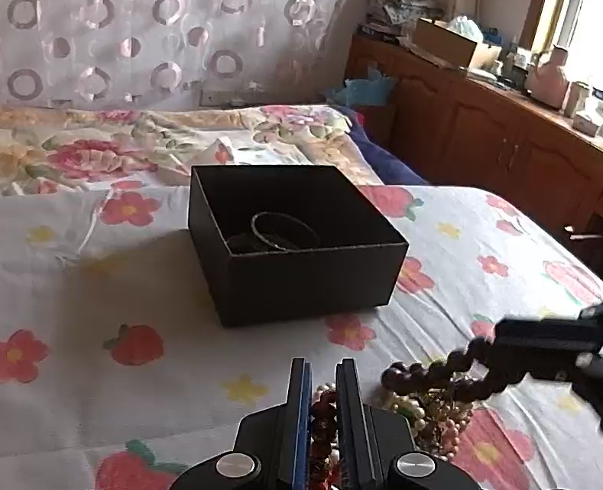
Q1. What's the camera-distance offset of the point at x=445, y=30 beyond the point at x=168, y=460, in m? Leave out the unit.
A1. 1.55

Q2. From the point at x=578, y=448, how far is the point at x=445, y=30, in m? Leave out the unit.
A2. 1.87

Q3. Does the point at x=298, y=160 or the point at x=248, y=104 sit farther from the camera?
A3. point at x=248, y=104

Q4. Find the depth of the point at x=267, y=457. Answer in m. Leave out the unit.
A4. 0.09

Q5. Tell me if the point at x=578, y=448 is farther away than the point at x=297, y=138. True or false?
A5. False

